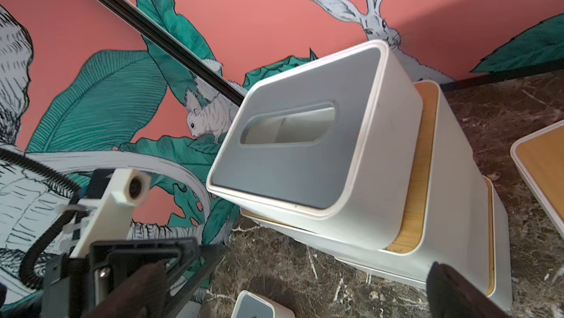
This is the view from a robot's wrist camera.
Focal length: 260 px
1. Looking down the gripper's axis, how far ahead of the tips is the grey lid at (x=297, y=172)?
8.2 cm.
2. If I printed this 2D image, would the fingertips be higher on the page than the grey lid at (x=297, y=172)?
No.
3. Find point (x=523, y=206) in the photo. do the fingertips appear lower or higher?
Lower.
